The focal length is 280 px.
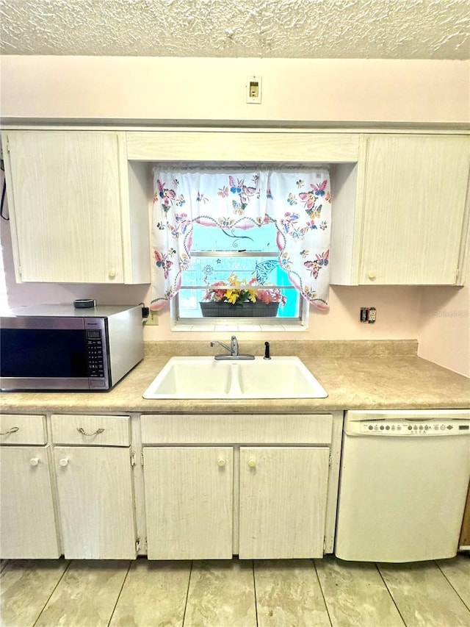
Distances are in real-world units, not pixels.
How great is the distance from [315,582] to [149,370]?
1.31 meters

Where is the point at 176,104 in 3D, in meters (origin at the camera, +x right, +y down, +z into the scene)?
(-0.28, -1.01, 1.36)

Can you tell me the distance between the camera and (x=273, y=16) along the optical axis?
1.15m

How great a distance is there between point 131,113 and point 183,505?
1848mm

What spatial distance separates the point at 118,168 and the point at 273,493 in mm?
1715

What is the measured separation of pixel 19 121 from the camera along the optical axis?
137cm

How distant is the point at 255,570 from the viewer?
1387mm

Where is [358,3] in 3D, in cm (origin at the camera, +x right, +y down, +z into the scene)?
(48, -120, 110)

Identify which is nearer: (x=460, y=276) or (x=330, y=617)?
(x=330, y=617)

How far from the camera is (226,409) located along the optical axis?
122 cm

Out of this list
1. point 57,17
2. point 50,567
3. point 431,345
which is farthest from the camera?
point 431,345

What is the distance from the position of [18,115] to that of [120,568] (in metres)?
2.24

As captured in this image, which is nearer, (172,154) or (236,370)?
(172,154)

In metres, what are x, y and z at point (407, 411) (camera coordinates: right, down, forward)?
(0.76, 0.43, 1.25)

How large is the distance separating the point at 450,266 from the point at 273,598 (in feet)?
5.95

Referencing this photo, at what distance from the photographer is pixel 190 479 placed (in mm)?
1281

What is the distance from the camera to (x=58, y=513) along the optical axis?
4.31 ft

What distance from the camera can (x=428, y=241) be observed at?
1.47m

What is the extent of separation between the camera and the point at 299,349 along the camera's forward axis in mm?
1841

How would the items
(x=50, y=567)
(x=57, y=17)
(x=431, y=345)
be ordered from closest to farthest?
1. (x=57, y=17)
2. (x=50, y=567)
3. (x=431, y=345)

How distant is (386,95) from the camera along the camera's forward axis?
138 cm

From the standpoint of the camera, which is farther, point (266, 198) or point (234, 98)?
point (266, 198)

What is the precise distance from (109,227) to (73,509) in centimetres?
134
